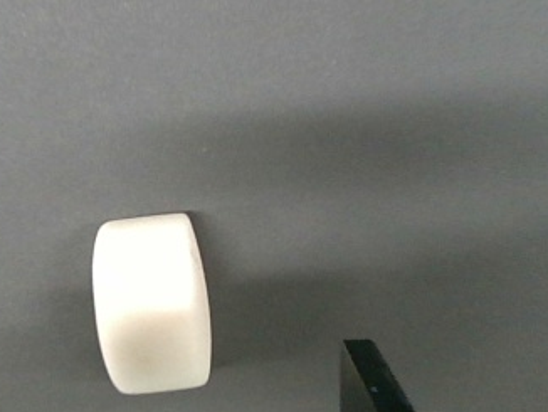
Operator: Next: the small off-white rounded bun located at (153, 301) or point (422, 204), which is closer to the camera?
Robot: The small off-white rounded bun located at (153, 301).
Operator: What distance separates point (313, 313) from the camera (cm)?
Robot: 25.6cm.
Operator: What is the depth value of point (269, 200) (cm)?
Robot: 24.4cm.
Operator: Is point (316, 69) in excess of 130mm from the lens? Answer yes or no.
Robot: Yes.
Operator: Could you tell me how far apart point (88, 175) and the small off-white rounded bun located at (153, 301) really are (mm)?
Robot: 57mm.
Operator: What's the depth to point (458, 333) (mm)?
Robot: 264mm.
